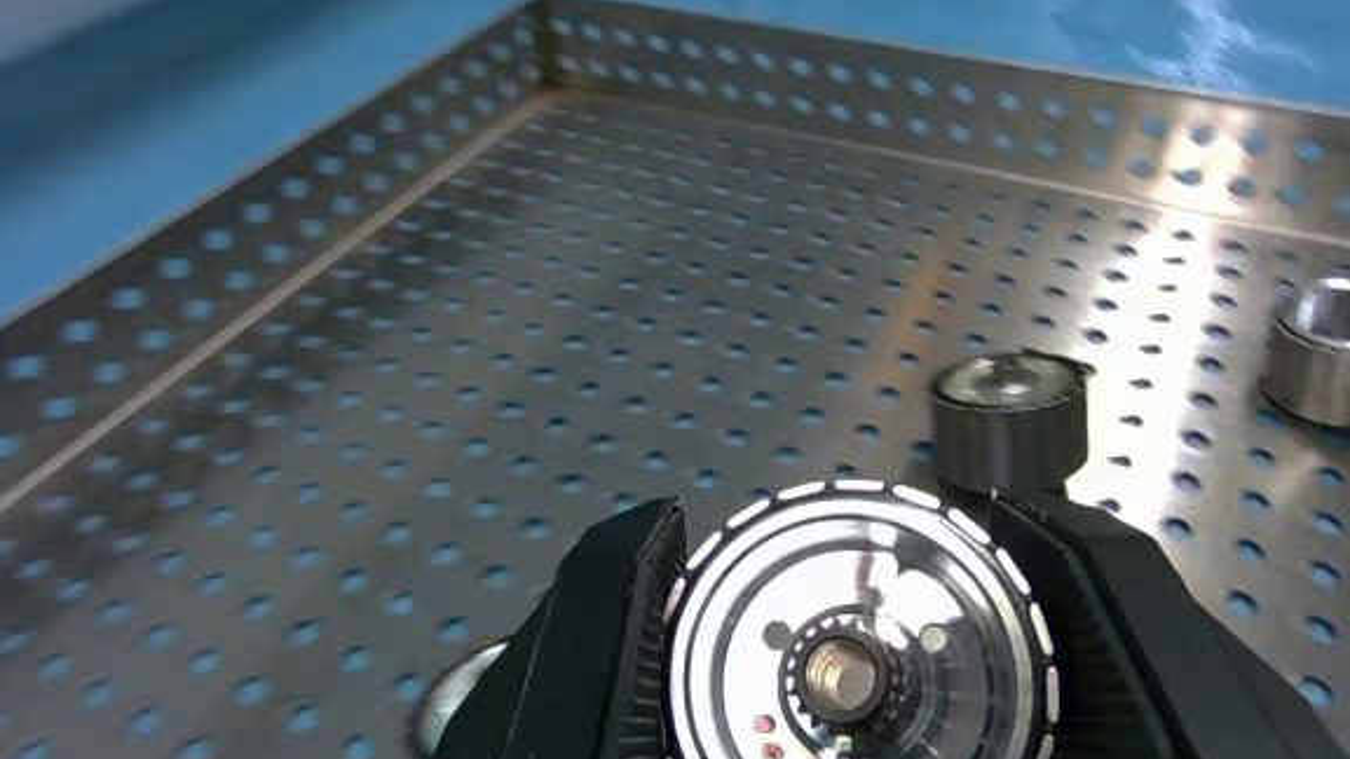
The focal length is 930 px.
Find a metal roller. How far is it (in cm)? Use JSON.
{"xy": [1013, 408], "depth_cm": 22.1}
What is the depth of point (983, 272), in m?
0.30
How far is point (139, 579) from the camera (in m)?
0.24
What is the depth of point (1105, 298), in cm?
29.0
